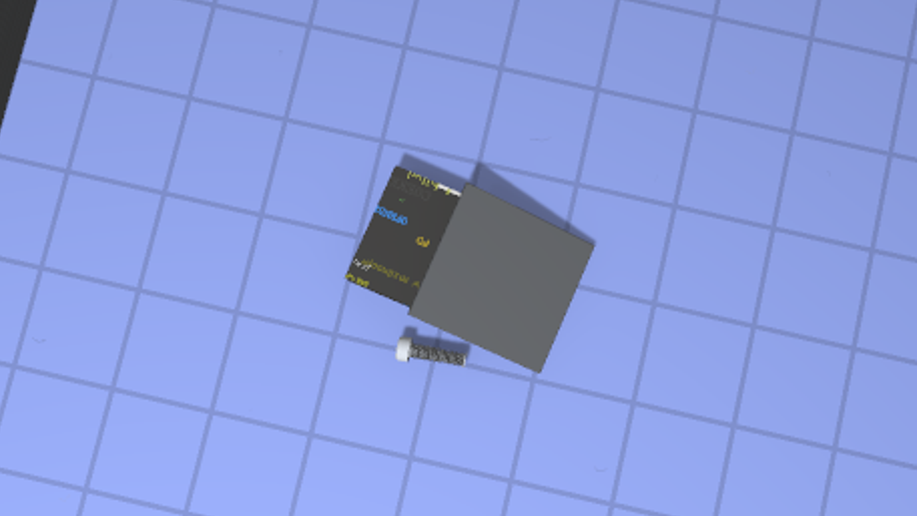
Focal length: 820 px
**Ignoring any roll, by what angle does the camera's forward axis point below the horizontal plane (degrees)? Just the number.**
80

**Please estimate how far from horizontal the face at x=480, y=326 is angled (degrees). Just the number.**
14

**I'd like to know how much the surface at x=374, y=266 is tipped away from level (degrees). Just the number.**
0

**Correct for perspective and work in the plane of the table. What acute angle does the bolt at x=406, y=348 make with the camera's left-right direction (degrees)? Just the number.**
10

